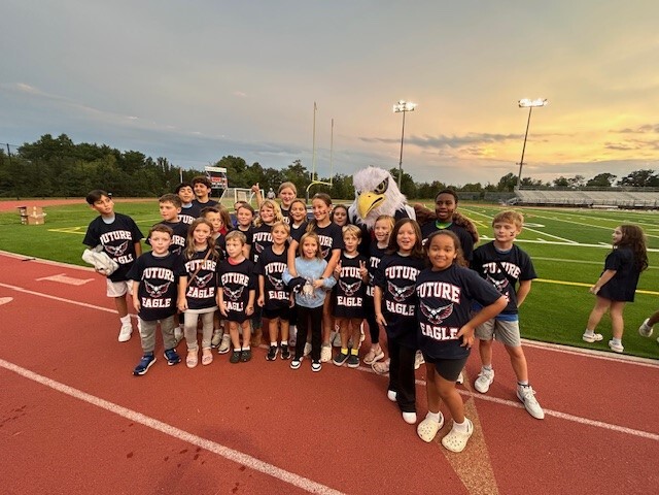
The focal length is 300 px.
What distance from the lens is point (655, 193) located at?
63.3 metres

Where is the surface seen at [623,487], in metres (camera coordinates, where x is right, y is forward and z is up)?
(2.22, 2.25, -1.81)

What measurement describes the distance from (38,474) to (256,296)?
2.40 m

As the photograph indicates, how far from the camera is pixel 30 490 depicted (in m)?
2.17

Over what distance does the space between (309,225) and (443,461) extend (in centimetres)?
268

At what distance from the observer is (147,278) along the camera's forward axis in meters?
3.41

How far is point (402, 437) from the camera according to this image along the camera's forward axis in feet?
8.77

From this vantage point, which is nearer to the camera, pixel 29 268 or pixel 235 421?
pixel 235 421

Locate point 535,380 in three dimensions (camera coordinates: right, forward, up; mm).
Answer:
(2435, 3525, -1561)

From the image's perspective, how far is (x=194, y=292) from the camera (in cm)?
353

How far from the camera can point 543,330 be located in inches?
186

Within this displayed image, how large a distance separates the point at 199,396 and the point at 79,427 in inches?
39.3

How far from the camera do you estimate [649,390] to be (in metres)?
3.34

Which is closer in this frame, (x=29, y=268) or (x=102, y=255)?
(x=102, y=255)

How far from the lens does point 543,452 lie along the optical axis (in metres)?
2.54

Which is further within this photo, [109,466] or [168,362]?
[168,362]

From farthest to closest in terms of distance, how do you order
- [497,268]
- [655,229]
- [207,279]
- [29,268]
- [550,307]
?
[655,229] → [29,268] → [550,307] → [207,279] → [497,268]

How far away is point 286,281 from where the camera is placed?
3488 mm

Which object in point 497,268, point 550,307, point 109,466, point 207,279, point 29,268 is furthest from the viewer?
point 29,268

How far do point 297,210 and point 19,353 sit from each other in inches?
160

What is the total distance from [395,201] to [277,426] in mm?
2841

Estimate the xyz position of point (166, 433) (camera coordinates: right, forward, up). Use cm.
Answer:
(-146, 268, -166)

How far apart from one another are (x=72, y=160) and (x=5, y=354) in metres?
50.5
